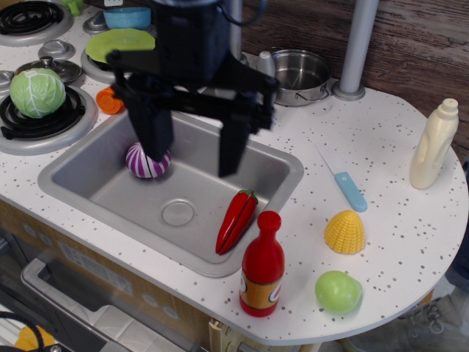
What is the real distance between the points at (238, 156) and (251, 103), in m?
0.034
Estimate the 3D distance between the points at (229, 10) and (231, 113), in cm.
5.9
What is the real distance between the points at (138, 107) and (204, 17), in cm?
7.2
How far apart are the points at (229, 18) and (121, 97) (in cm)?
8.1
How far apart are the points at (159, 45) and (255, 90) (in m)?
0.056
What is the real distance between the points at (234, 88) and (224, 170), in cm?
5.9
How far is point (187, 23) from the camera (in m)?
0.221
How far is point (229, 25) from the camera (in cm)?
25.9
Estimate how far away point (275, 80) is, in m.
0.246
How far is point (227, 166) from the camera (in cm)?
27.7
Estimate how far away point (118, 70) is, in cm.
26.4
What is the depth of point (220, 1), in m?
0.216
